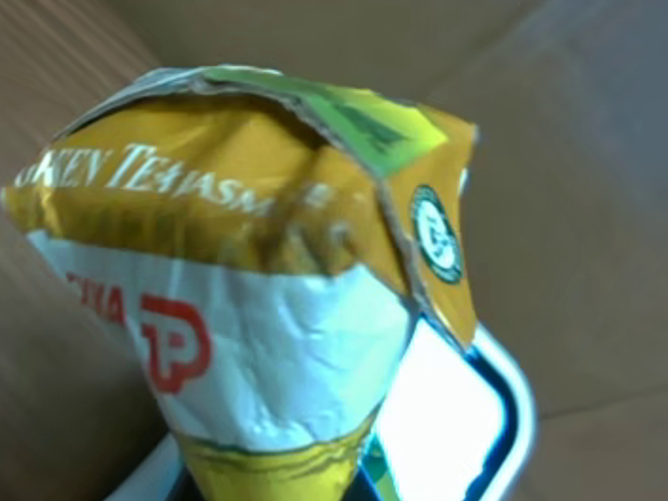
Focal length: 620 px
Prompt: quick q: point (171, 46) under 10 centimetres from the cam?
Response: no

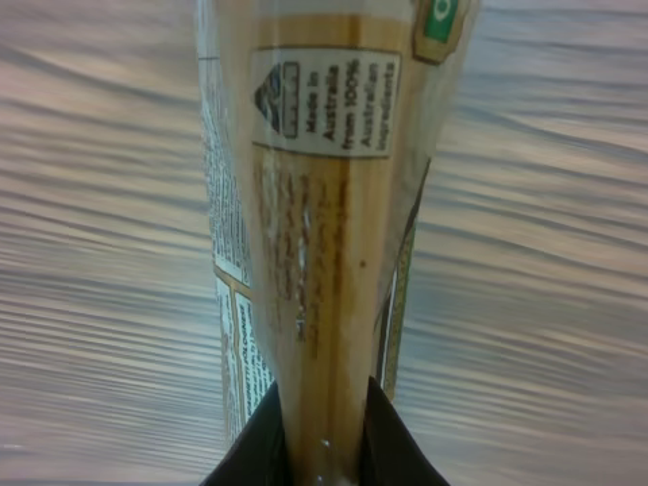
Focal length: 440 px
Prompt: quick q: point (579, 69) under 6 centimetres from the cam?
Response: no

